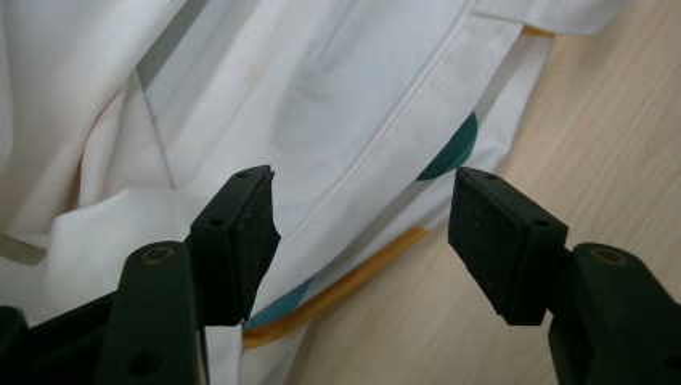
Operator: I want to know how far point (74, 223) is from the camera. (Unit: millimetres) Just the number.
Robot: 134
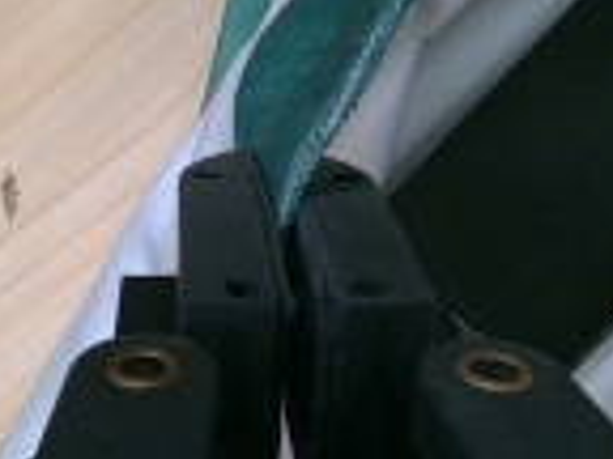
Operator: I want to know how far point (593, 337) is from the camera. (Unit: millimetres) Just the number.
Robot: 170
